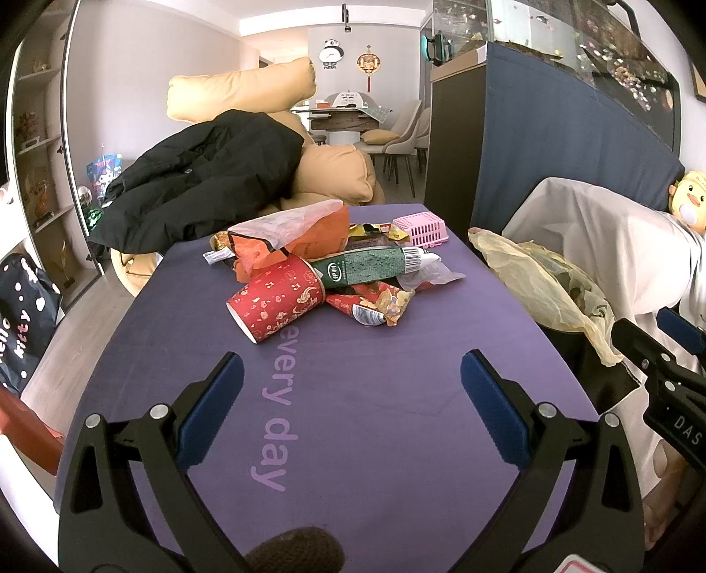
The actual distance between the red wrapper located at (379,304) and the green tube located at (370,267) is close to 1.7 in.
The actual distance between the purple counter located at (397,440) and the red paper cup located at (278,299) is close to 6.3 in.
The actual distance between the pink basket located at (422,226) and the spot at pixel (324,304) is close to 7.6 in.
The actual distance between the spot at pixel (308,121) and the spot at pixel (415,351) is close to 118.9 in.
